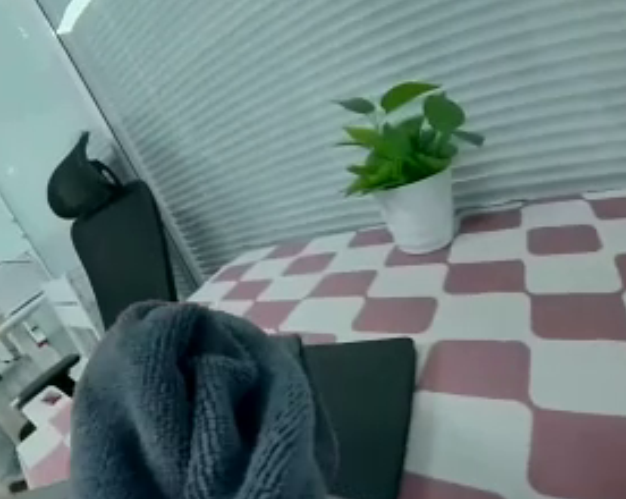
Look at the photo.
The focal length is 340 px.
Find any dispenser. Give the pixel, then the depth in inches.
I can't tell, because I don't see any dispenser.
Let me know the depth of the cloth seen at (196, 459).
around 2.2 inches
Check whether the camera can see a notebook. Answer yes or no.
yes
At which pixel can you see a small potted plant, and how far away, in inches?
(409, 173), 17.7 inches
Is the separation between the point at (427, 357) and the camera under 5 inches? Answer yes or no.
no
